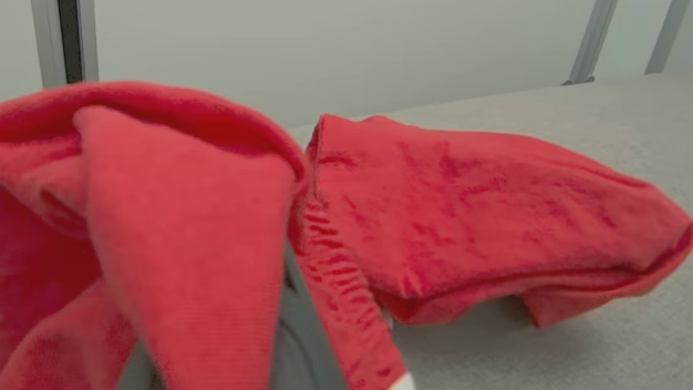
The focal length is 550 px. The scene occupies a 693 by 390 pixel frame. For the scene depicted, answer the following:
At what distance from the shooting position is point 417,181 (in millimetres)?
270

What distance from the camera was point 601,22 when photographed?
123.1 centimetres

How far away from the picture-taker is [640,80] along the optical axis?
79.6cm

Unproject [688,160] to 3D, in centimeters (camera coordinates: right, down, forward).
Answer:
(30.4, -3.2, 54.9)

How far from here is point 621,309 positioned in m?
0.333

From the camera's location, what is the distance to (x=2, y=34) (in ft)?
1.873

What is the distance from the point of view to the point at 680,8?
1141 millimetres

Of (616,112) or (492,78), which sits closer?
(616,112)

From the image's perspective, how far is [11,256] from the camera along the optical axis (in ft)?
0.360

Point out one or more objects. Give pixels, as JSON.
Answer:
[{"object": "red fabric", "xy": [176, 229]}]

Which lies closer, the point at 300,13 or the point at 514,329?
the point at 514,329

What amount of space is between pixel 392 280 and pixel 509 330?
9.1cm

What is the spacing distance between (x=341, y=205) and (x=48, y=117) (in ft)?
0.530

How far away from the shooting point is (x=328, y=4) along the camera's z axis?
0.821 metres

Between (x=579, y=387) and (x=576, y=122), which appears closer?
(x=579, y=387)

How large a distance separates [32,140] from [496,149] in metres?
0.217

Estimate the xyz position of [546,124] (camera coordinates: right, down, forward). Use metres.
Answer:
(0.196, -0.071, 0.589)

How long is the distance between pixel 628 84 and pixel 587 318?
54.7cm
